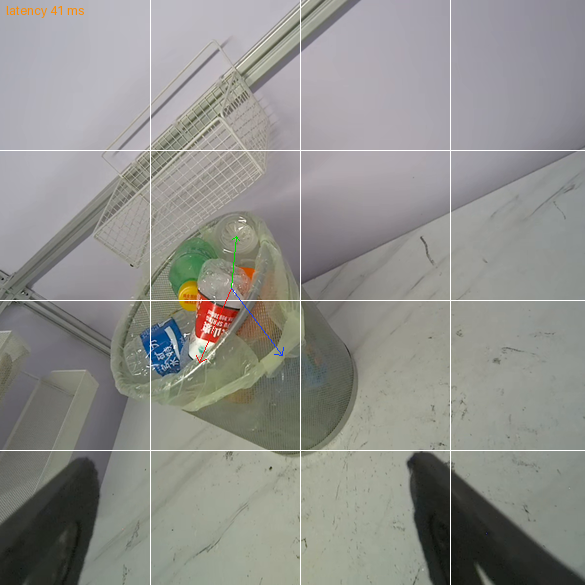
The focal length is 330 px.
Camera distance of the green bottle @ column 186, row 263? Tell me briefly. Approximately 49.0 cm.
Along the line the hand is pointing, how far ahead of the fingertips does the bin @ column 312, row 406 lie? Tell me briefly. Something like 26.1 cm.
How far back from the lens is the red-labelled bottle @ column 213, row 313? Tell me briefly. The red-labelled bottle @ column 213, row 313 sits about 31.4 cm away.
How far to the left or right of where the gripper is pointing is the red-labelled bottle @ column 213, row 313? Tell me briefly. About 3.0 cm to the left, I think.
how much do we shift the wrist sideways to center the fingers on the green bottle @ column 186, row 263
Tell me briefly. Around 8.8 cm to the left.
